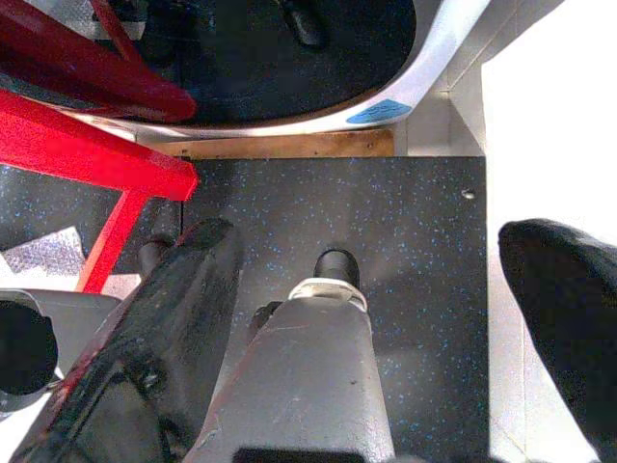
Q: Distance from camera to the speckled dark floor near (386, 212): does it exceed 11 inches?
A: yes
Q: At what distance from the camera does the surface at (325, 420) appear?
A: The photo places the surface at (325, 420) at a depth of 4.5 inches.
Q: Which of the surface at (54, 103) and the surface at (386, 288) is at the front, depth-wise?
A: Between the surface at (54, 103) and the surface at (386, 288), the one that comes first in depth is the surface at (54, 103).
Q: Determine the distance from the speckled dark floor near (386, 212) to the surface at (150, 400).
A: Straight-line distance, the speckled dark floor near (386, 212) to the surface at (150, 400): 22.2 inches.
